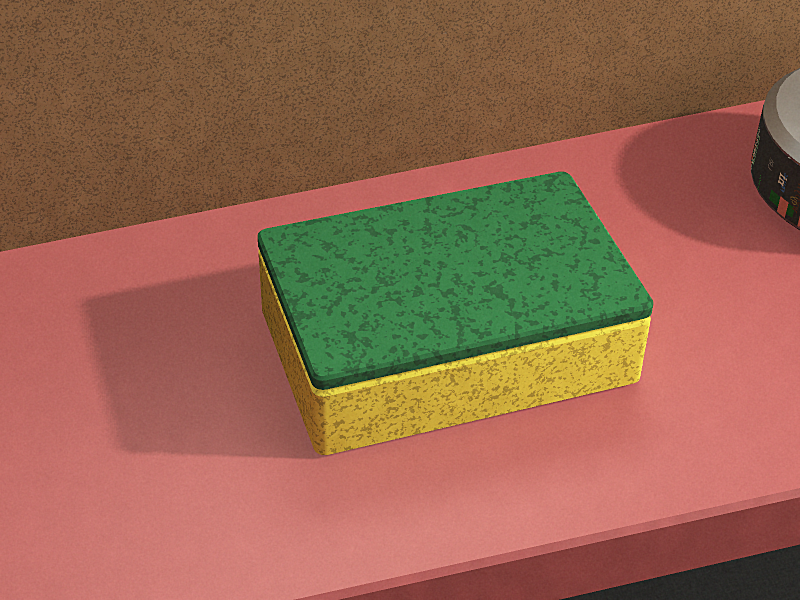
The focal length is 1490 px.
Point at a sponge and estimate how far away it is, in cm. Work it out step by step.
Pixel: (449, 310)
Edges: (275, 346), (628, 264)
Span in pixels = sqrt((628 - 275)^2 + (346 - 264)^2) = 362 px
Actual span: about 12.0 cm
Depth = focal length * actual span / span in pixels = 1490 * 12.0 / 362 = 49.4 cm
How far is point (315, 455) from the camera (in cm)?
47.4
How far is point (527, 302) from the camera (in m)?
0.473
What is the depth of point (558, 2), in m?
0.552
